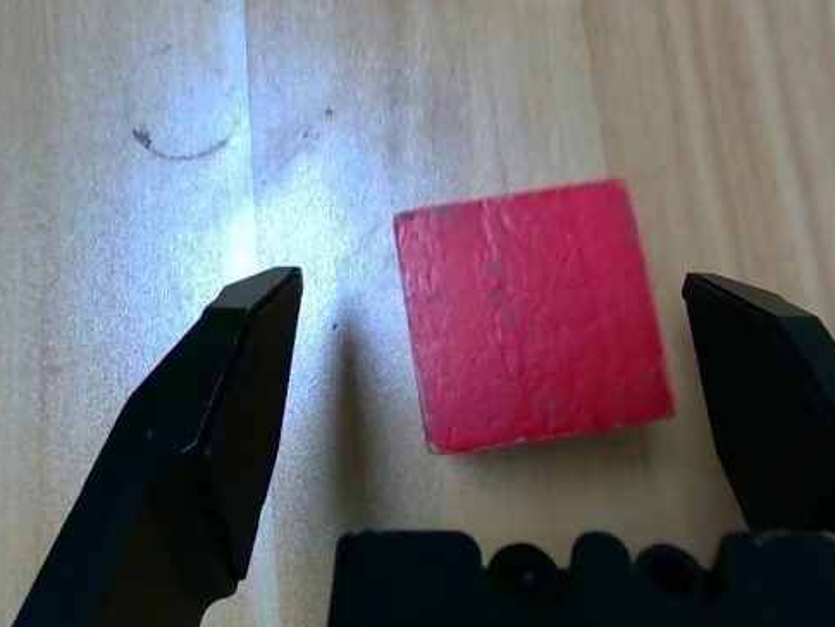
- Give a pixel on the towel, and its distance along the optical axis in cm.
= not in frame
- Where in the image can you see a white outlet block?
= can't see any white outlet block
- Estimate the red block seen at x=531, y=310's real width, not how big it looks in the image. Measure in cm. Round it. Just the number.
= 4
